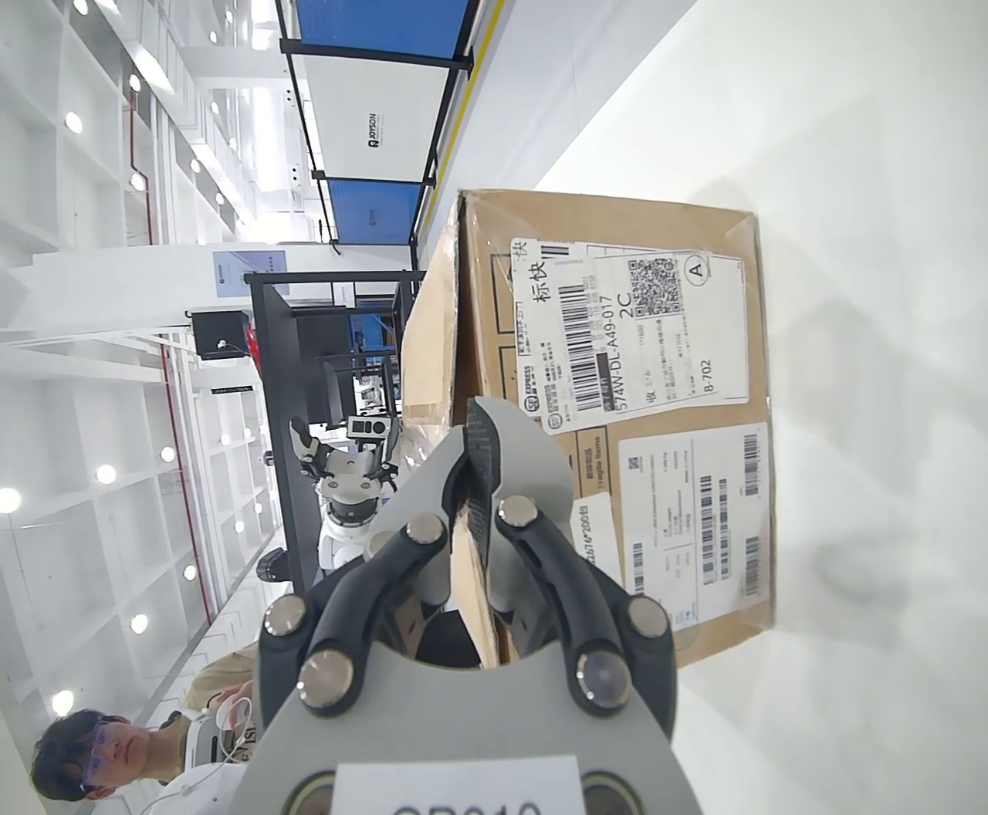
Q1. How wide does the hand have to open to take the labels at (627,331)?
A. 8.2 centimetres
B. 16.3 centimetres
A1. A. 8.2 centimetres

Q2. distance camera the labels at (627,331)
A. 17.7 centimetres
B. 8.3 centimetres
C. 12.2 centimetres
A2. A. 17.7 centimetres

